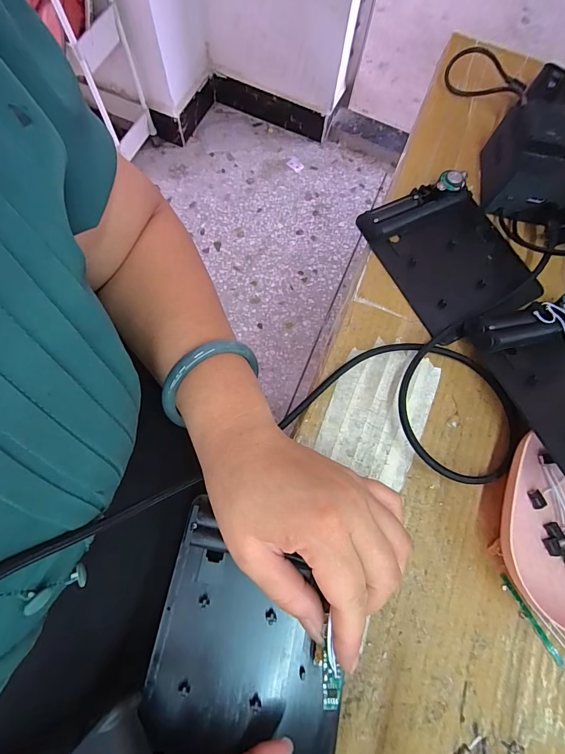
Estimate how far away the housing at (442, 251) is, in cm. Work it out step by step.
Edge pixels: (411, 191), (494, 313)
Physical size ≈ 12.1 cm
Size in the image = √((494 - 411)² + (313 - 191)²) = 148 px
Focal length ≈ 370 px
Distance from the camera = focal length · physical size / size in the image = 370 · 12.1 / 148 = 30.2 cm
